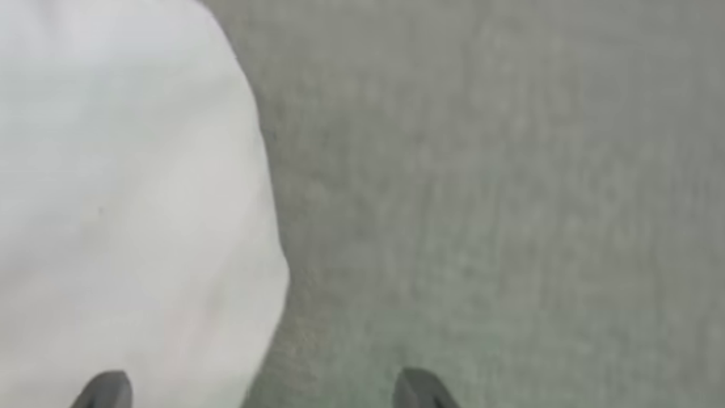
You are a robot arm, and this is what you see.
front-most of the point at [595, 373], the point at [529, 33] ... the point at [595, 373]
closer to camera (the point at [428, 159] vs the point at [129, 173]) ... the point at [129, 173]
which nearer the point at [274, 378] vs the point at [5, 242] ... the point at [5, 242]
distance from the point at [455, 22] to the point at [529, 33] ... 1.9 cm
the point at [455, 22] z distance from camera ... 17.1 cm
